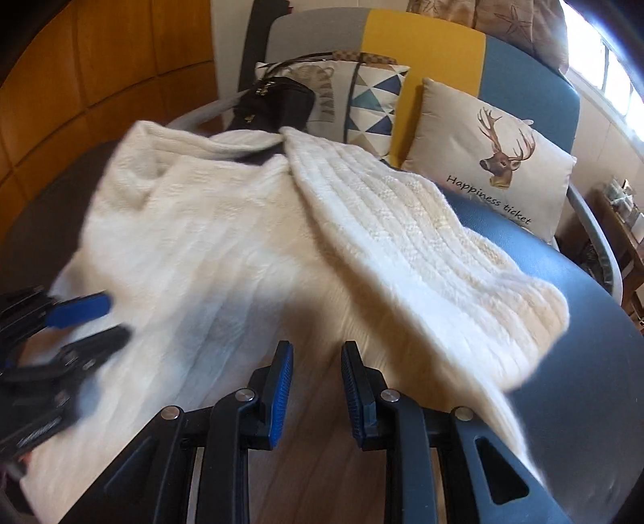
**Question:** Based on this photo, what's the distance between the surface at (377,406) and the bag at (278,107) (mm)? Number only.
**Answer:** 697

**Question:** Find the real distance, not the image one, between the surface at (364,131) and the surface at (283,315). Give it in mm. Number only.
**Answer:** 639

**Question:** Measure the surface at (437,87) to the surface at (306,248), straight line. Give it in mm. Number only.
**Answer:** 668

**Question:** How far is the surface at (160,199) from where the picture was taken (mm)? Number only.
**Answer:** 210

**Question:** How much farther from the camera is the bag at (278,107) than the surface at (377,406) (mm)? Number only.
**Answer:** 463

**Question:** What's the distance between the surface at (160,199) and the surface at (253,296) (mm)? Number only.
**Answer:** 164

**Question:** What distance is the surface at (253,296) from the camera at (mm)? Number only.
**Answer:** 154

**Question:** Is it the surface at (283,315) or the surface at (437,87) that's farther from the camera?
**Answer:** surface at (437,87)

